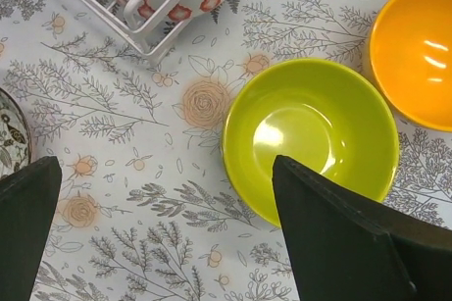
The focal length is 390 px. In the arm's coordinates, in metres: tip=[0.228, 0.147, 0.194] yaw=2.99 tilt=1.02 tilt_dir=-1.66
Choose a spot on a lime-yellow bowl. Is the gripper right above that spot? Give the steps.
Lime-yellow bowl: at (311, 111)
Where the gripper would land: (187, 169)
Offset right in the picture ≈ 0.094 m
Offset up in the picture ≈ 0.044 m
Picture right, in the arm's axes = (cos(yaw), sin(yaw)) = (cos(2.99), sin(2.99)) = (-0.989, 0.151)
Picture up, in the arm's axes = (-sin(yaw), cos(yaw)) = (-0.151, -0.989)
Move = offset right * picture right + offset up * picture up = 0.094 * (-0.989, 0.151) + 0.044 * (-0.151, -0.989) = (-0.100, -0.029) m
Target = tip + move = (0.228, 0.147) + (-0.100, -0.029) = (0.128, 0.118) m
Length of the move = sqrt((-0.100)^2 + (-0.029)^2) = 0.104 m
Lined up (within 0.02 m)? 0.104 >= 0.02, so no
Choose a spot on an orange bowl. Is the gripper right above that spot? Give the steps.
Orange bowl: at (426, 33)
Where the gripper would land: (187, 169)
Offset right in the picture ≈ 0.189 m
Offset up in the picture ≈ 0.106 m
Picture right, in the arm's axes = (cos(yaw), sin(yaw)) = (cos(2.99), sin(2.99)) = (-0.989, 0.151)
Picture up, in the arm's axes = (-sin(yaw), cos(yaw)) = (-0.151, -0.989)
Move = offset right * picture right + offset up * picture up = 0.189 * (-0.989, 0.151) + 0.106 * (-0.151, -0.989) = (-0.203, -0.076) m
Target = tip + move = (0.228, 0.147) + (-0.203, -0.076) = (0.025, 0.071) m
Length of the move = sqrt((-0.203)^2 + (-0.076)^2) = 0.217 m
Lined up (within 0.02 m)? 0.217 >= 0.02, so no
